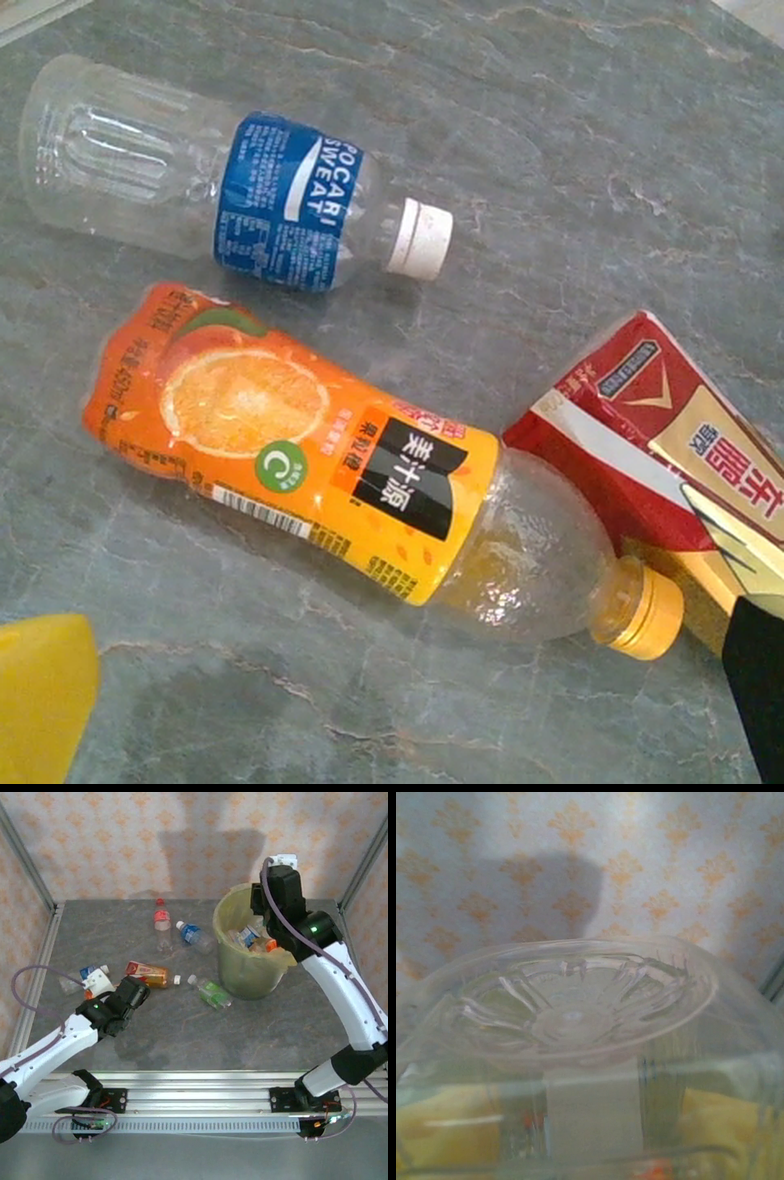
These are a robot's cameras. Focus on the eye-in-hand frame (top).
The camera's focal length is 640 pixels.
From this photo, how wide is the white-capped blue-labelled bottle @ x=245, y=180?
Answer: It measures about 5.7 cm.
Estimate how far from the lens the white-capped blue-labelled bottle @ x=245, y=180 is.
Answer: 23.1 cm or so.
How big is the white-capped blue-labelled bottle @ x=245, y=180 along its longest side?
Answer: It comes to about 15.9 cm.
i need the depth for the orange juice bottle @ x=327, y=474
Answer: Roughly 19.4 cm from the viewpoint.
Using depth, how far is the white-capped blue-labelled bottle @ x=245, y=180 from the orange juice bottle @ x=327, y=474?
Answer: About 11.3 cm.
